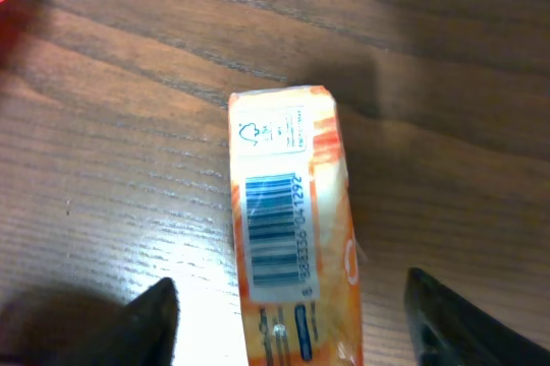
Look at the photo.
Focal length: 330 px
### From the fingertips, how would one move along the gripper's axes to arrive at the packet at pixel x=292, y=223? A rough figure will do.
To touch the packet at pixel x=292, y=223, the robot must shift its gripper 0 cm right, 3 cm up and 1 cm back.

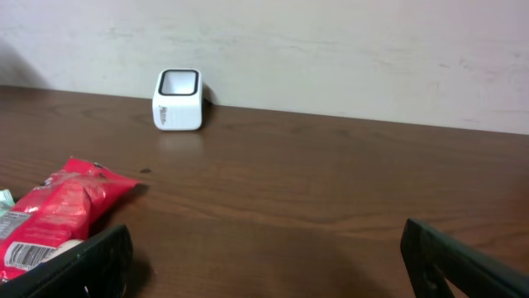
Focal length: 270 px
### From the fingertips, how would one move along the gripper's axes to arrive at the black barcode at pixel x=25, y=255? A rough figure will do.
To touch the black barcode at pixel x=25, y=255, the robot must shift its gripper 21 cm left, 11 cm down and 10 cm forward.

